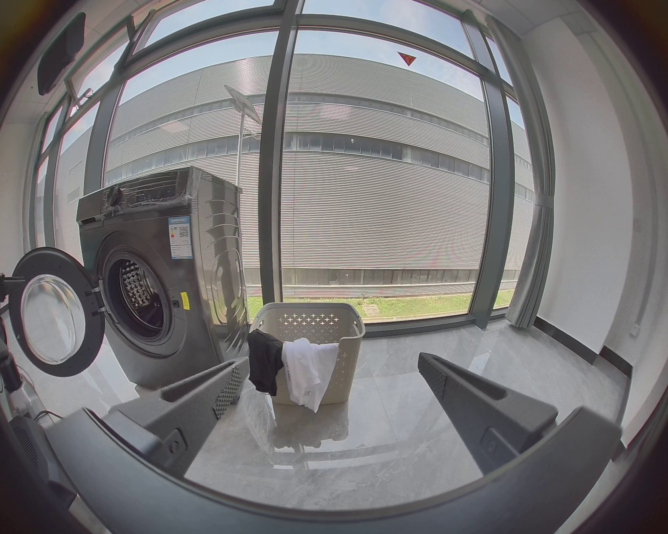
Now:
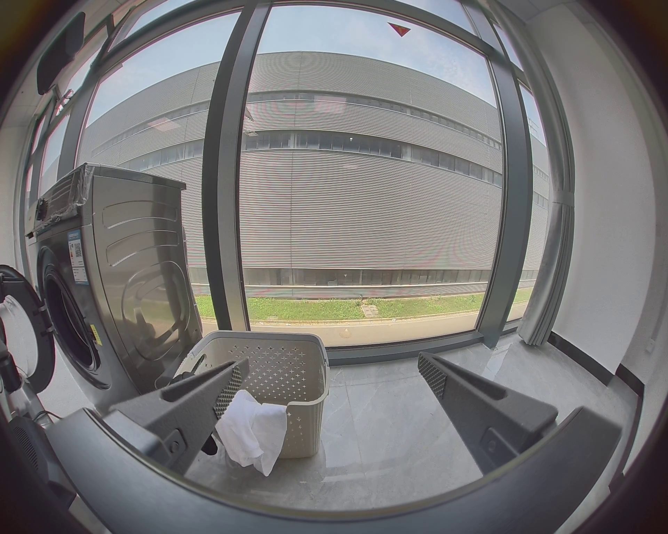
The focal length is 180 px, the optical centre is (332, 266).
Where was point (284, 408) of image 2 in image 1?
[336, 344]
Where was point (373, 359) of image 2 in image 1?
[383, 333]
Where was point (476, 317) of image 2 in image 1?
[468, 303]
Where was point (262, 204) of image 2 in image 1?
[301, 207]
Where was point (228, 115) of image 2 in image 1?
[276, 135]
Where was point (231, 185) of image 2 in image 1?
[278, 191]
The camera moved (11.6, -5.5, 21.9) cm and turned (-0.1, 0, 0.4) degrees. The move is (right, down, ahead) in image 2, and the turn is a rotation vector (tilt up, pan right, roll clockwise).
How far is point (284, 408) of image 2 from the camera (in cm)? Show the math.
In image 1: (336, 344)
Lens distortion: too large to triangulate
Estimated depth ≈ 31.1 cm
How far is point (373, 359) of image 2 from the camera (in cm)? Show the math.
In image 1: (383, 333)
Lens distortion: too large to triangulate
Estimated depth ≈ 82.3 cm
